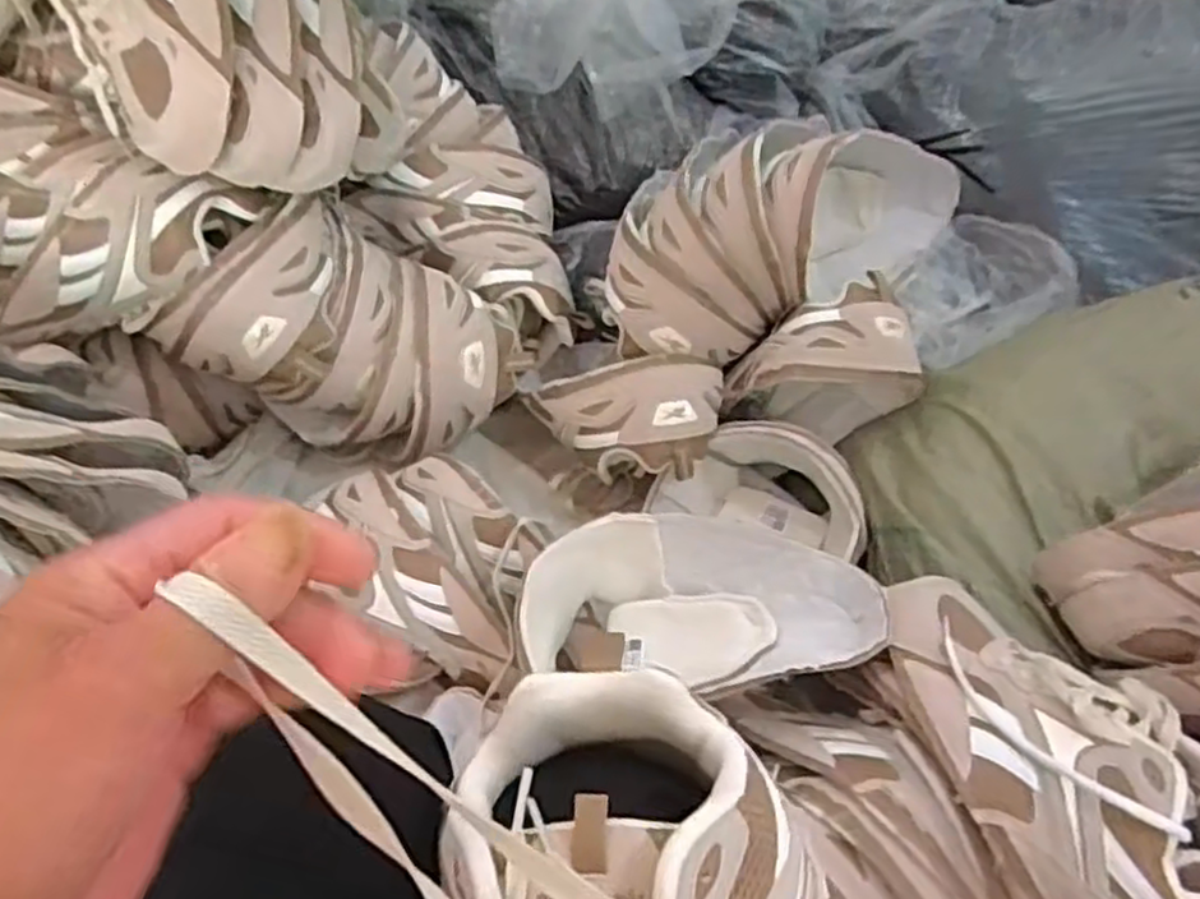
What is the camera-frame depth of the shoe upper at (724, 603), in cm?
63.7
